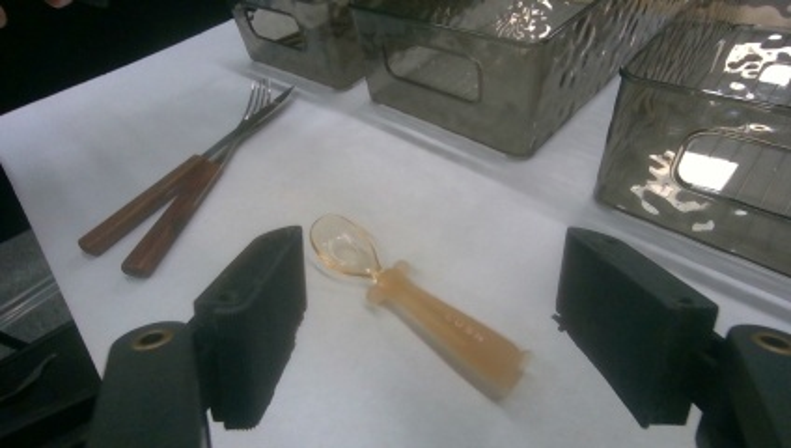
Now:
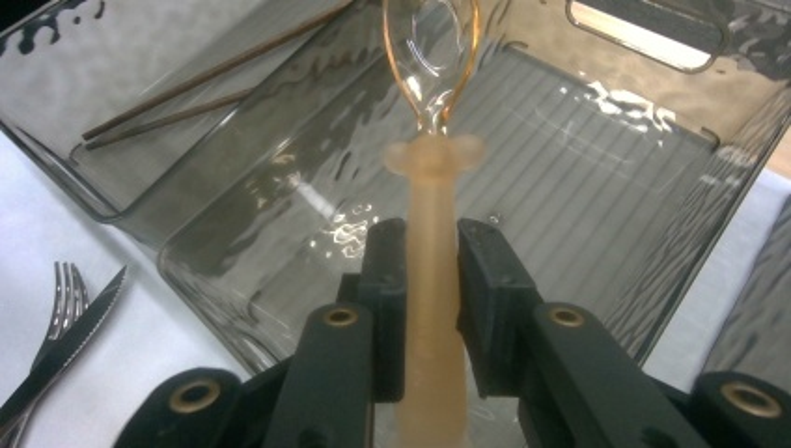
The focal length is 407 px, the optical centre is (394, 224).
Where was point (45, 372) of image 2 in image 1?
[245, 128]
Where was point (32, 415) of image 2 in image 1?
[237, 147]
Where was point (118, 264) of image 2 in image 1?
[285, 93]
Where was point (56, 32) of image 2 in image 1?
out of view
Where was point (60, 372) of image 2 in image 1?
[253, 130]
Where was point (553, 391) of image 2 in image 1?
on the gripper
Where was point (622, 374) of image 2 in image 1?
on the gripper
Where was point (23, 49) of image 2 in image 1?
out of view
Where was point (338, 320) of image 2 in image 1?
on the gripper
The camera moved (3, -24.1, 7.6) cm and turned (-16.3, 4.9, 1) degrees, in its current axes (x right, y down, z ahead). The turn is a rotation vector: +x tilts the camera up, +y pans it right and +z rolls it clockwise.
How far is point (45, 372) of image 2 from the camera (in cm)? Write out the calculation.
Match in image 1: (245, 128)
Lens distortion: small
With the camera's turn undone = (245, 128) rotated by (16.3, -4.9, -1) degrees = (180, -10)
Parallax in y = -10 − 372 = -382 px
Pixels from centre = -10 − 224 = -234 px
Depth = (focal length × move down − pixels from centre × move ahead) / parallax = (407 × (-24.1) − (-234) × 7.6) / (-382) = (-9808.7 − (-1778.4)) / (-382) = -8030.3 / (-382) = 21.0 cm
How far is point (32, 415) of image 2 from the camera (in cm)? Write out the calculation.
Match in image 1: (237, 147)
Lens distortion: small
With the camera's turn undone = (237, 147) rotated by (16.3, -4.9, -1) degrees = (174, 14)
Parallax in y = 14 − 415 = -401 px
Pixels from centre = 14 − 224 = -210 px
Depth = (focal length × move down − pixels from centre × move ahead) / parallax = (407 × (-24.1) − (-210) × 7.6) / (-401) = (-9808.7 − (-1596)) / (-401) = -8212.7 / (-401) = 20.5 cm
